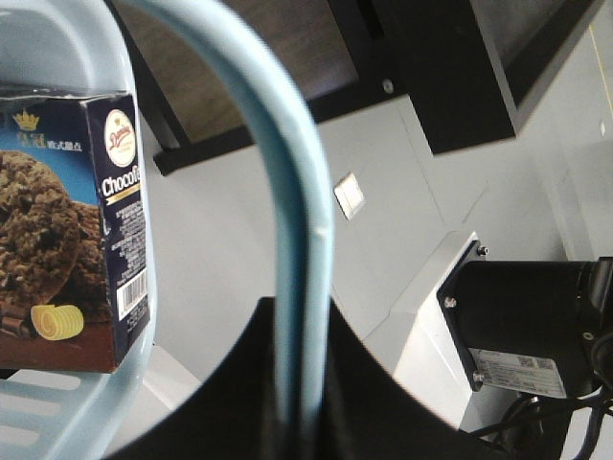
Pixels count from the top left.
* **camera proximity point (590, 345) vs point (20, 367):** point (20, 367)
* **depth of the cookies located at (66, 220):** 0.215 metres
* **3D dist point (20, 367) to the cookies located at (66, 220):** 0.083 metres
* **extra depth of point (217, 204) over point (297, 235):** 1.244 metres
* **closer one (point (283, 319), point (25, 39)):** point (283, 319)
